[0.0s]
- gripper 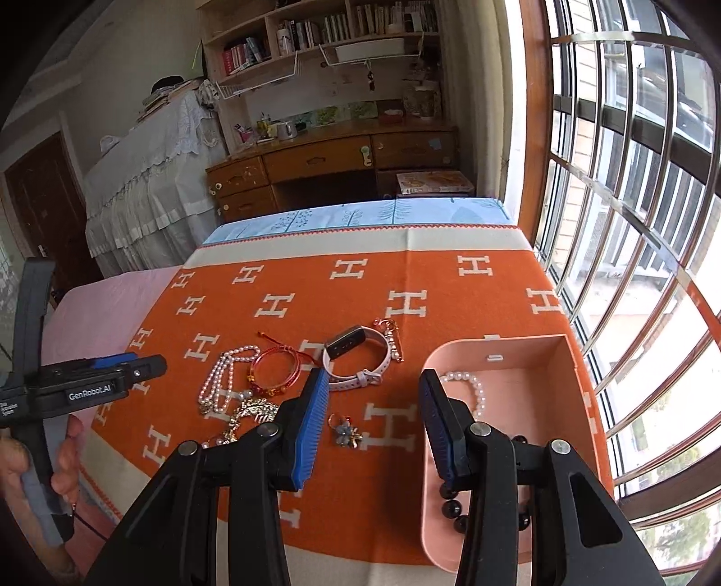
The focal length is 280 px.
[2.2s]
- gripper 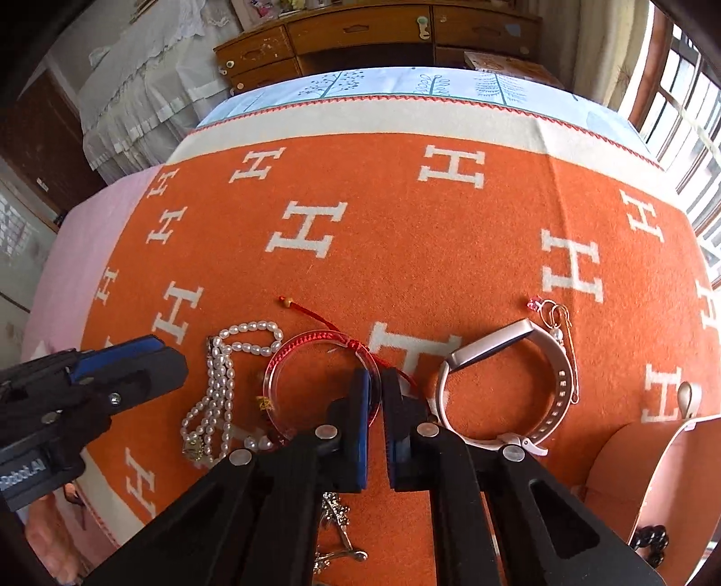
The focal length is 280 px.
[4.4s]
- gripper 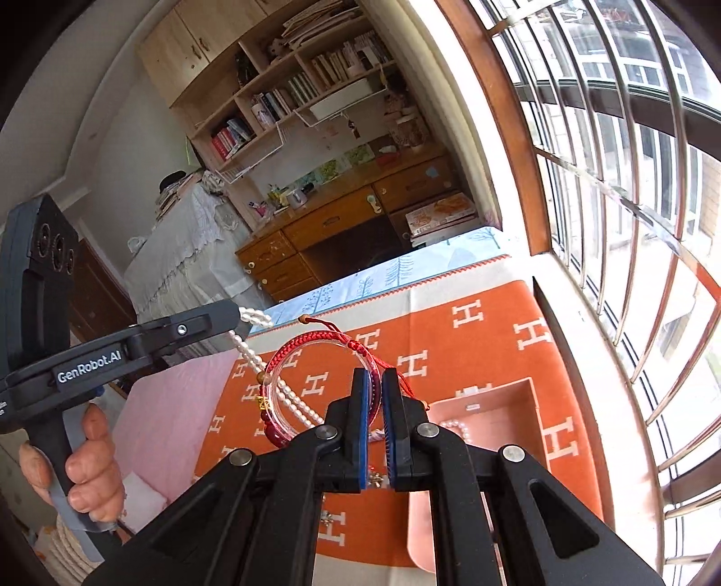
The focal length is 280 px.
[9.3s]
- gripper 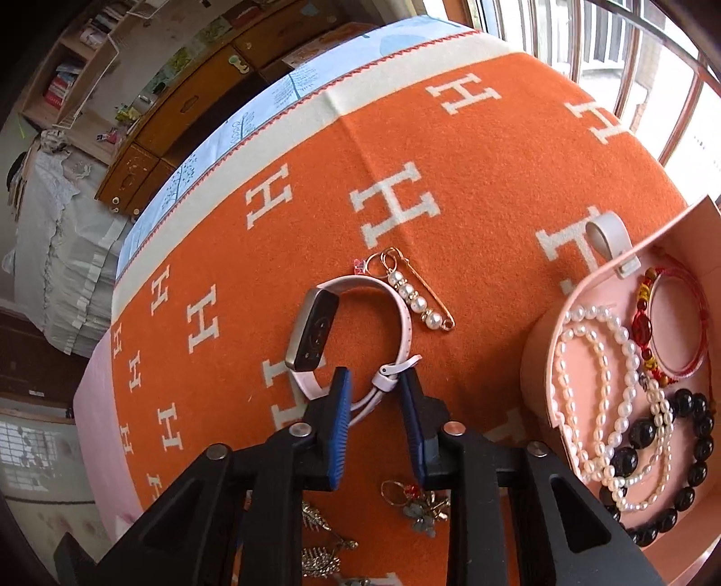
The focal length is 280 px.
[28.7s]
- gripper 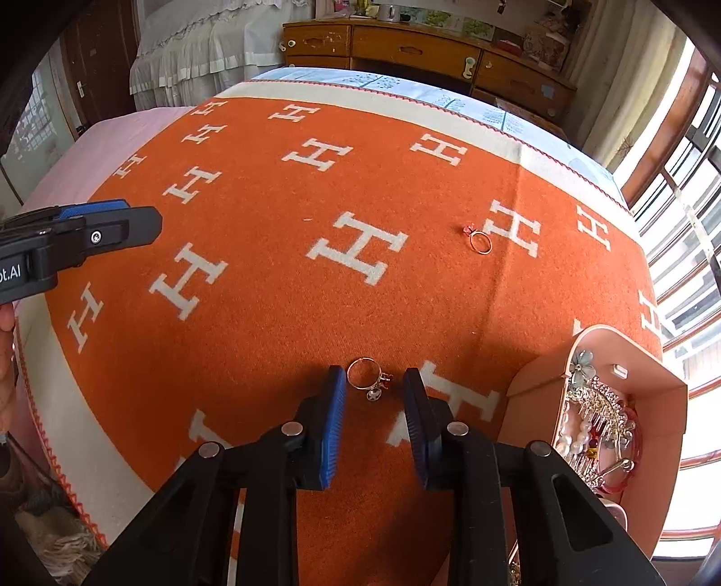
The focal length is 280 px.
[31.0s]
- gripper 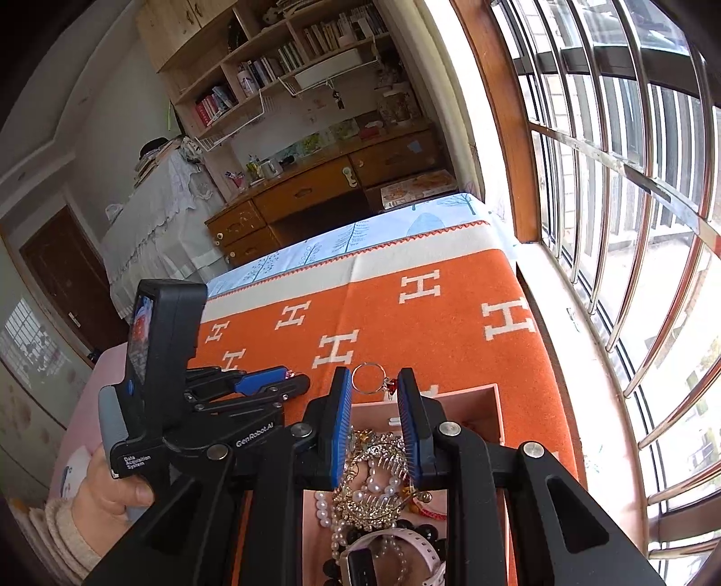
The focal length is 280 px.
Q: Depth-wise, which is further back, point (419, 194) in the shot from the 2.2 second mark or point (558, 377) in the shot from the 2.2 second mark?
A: point (419, 194) in the shot from the 2.2 second mark
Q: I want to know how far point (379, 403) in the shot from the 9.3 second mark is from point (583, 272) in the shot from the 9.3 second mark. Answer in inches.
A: 4.8
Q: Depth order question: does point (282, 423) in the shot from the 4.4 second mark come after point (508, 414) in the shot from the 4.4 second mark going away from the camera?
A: no
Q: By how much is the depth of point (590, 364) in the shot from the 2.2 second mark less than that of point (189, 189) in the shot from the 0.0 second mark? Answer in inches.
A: 39.0
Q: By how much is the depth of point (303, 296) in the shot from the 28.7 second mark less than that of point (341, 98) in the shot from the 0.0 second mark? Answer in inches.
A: 42.8
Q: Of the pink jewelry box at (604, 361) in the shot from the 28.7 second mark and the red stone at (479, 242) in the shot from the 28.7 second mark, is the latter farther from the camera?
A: yes
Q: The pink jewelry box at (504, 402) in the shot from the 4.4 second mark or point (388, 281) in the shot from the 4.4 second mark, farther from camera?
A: point (388, 281) in the shot from the 4.4 second mark
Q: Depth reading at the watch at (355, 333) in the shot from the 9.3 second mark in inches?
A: 5.6
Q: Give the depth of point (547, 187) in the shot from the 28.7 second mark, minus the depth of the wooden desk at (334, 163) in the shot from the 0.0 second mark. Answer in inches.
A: -32.3
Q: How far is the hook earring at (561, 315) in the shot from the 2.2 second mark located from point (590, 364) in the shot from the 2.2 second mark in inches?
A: 1.3
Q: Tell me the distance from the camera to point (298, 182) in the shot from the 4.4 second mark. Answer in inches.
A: 63.1
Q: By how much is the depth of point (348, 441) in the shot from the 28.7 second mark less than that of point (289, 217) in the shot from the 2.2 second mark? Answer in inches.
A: 2.5
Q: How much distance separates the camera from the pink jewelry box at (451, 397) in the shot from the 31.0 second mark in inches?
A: 6.0
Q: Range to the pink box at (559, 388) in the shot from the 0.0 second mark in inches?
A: 7.9
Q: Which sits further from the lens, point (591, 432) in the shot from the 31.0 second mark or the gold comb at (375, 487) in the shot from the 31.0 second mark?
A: point (591, 432) in the shot from the 31.0 second mark
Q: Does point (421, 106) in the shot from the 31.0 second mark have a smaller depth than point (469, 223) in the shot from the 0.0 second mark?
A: no
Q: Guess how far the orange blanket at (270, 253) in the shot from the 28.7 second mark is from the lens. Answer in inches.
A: 6.2
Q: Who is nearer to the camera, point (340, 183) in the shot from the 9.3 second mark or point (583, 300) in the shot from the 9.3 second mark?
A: point (583, 300) in the shot from the 9.3 second mark
